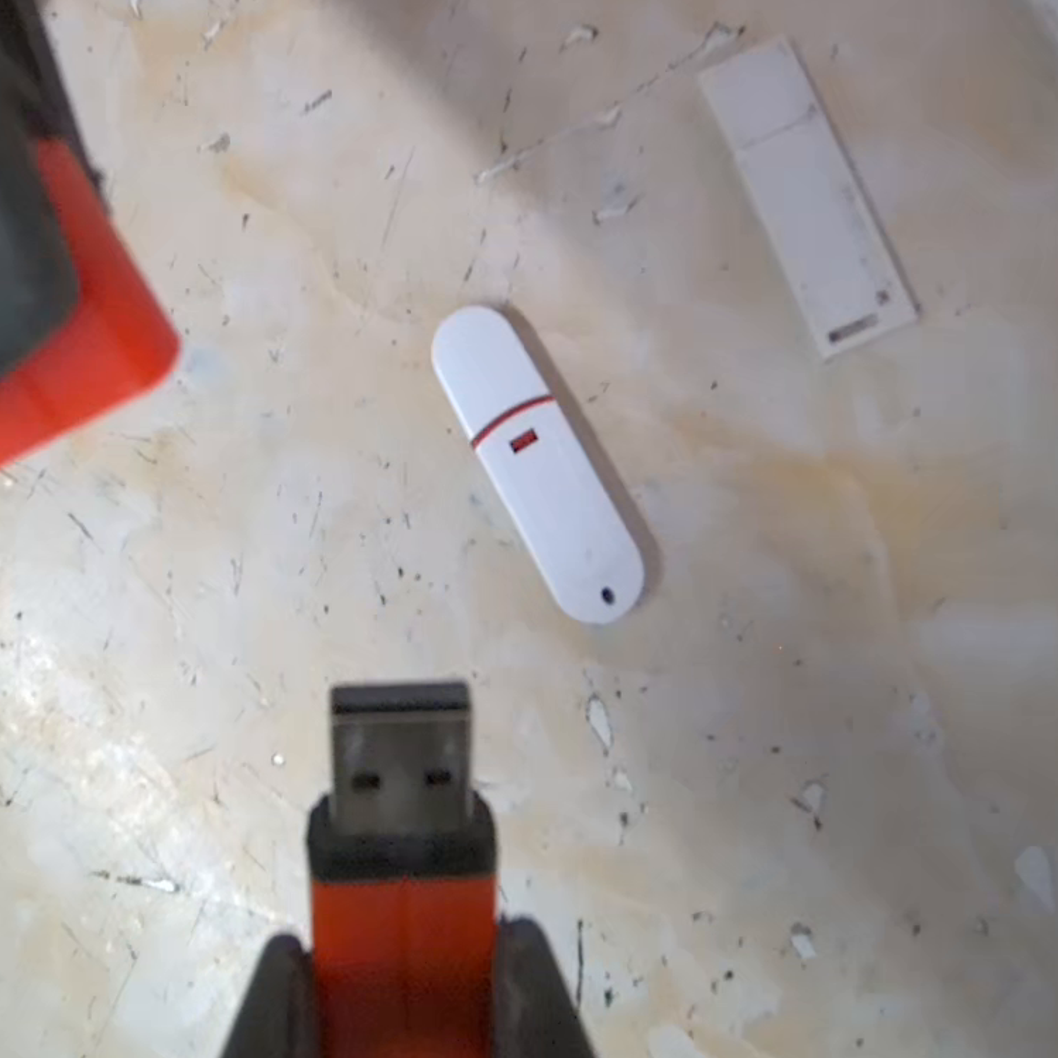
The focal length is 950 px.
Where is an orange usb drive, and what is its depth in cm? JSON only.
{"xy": [399, 822], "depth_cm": 8.6}
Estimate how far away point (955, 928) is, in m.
0.169
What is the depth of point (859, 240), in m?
0.172
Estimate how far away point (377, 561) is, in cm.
18.5
